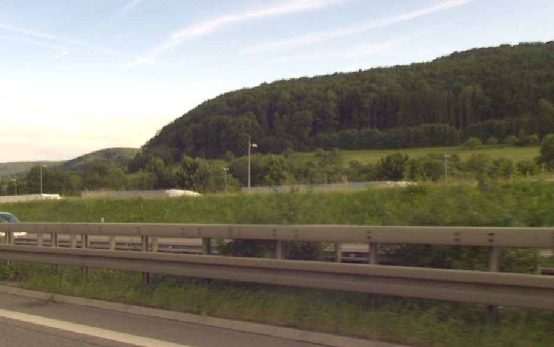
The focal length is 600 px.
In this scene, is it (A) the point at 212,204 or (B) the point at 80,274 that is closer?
(B) the point at 80,274

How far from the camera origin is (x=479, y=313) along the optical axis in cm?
666

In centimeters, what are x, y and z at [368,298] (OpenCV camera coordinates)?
(106, 142, 702)

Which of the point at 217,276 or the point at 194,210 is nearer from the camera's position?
the point at 217,276

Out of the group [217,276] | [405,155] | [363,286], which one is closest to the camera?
[363,286]

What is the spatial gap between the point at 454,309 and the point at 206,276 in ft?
10.4

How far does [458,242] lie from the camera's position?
20.5 feet

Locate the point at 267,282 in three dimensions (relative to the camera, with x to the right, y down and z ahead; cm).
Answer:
(-13, 131, 738)

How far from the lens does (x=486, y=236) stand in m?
6.09

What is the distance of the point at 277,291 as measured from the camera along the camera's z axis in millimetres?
8151

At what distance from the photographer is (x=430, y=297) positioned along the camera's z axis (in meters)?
6.22

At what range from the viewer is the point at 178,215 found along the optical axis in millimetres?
38462

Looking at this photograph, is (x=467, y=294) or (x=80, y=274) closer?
(x=467, y=294)

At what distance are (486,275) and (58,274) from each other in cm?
786

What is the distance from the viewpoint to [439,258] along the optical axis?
7.14m

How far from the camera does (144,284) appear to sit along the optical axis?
9665 mm

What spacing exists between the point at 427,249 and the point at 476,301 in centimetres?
162

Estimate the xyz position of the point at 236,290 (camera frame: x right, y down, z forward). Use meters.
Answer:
(-0.61, 1.69, 8.79)

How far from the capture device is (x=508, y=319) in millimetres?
6231

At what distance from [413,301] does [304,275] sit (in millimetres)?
1355

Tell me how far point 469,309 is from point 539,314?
749 millimetres

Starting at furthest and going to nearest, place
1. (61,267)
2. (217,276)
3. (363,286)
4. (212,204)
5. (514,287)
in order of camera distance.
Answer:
(212,204) > (61,267) > (217,276) > (363,286) > (514,287)

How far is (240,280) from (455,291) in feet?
9.05
